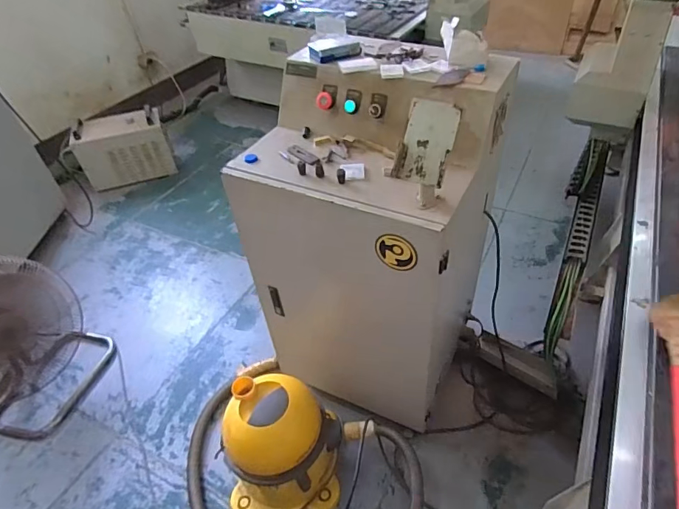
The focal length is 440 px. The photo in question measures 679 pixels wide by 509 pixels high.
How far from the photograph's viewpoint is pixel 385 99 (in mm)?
1054

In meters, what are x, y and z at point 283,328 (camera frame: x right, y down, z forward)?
(-0.170, 0.229, 1.378)

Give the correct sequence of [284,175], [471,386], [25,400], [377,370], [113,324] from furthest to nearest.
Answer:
[113,324], [25,400], [471,386], [377,370], [284,175]

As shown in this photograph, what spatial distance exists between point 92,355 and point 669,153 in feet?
7.217

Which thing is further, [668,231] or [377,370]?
[377,370]

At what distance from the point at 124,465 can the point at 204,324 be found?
1.937ft

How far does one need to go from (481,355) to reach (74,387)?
1.553 m

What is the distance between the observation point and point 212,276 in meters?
2.132

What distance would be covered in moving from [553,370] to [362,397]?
0.665 m

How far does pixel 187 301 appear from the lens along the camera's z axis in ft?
6.716

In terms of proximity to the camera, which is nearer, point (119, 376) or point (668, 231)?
point (668, 231)

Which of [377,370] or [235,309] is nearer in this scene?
[377,370]

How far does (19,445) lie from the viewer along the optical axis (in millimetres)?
1638

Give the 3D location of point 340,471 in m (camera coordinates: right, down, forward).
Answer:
(0.007, 0.675, 1.380)

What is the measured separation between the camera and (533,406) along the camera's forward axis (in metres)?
1.462

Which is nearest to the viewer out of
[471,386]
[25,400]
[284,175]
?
[284,175]

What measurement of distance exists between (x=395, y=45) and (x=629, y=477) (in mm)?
1072

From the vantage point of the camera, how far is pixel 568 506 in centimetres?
118.3

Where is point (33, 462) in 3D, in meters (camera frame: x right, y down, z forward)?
(-1.027, 0.702, 1.584)

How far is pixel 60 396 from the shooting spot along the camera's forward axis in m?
1.756

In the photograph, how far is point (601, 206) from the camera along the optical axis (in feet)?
6.498

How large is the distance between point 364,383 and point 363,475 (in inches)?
11.06

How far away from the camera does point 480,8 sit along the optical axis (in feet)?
7.765
